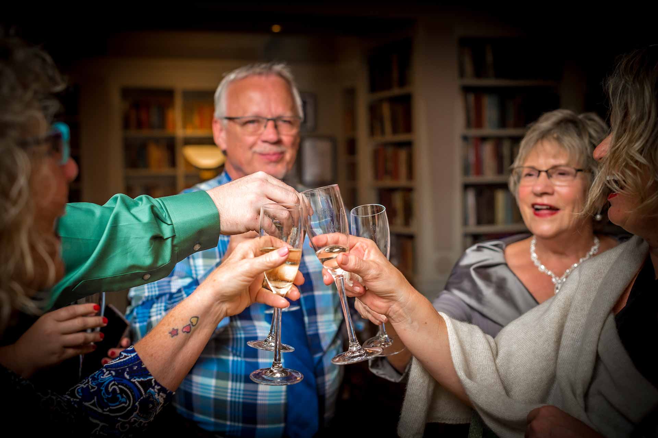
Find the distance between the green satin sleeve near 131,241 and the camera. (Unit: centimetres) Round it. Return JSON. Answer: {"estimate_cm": 98}
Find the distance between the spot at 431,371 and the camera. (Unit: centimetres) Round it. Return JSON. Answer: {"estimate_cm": 105}
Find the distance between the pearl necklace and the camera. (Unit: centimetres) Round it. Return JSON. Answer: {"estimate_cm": 134}
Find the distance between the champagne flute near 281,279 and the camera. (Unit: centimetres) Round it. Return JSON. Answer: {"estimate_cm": 93}
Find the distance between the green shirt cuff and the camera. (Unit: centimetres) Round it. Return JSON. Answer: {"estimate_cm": 101}
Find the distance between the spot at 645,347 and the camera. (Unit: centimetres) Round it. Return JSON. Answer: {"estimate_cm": 93}
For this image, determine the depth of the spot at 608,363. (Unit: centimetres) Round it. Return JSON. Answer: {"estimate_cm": 95}
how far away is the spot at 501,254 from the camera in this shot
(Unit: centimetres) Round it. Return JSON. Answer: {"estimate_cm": 141}
